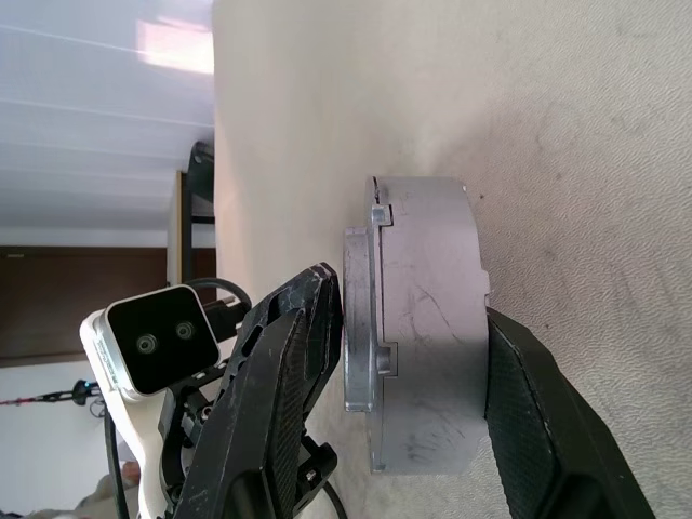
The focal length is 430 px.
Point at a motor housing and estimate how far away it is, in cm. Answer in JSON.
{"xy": [433, 325], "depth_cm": 8.2}
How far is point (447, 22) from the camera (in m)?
0.16
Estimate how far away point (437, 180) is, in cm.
10.6
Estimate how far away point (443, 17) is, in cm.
16.5
